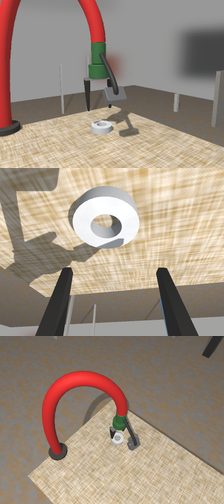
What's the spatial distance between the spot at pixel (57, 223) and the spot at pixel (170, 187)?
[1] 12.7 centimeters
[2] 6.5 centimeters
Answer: 1
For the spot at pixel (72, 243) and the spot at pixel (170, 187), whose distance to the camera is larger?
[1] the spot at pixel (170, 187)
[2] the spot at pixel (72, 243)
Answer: 2
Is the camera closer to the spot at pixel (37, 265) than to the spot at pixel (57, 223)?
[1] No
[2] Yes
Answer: 1
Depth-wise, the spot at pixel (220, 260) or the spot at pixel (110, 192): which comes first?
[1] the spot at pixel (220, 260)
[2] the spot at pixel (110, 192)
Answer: 2
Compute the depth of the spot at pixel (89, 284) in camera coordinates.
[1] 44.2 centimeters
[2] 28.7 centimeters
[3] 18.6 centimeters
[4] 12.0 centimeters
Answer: 2
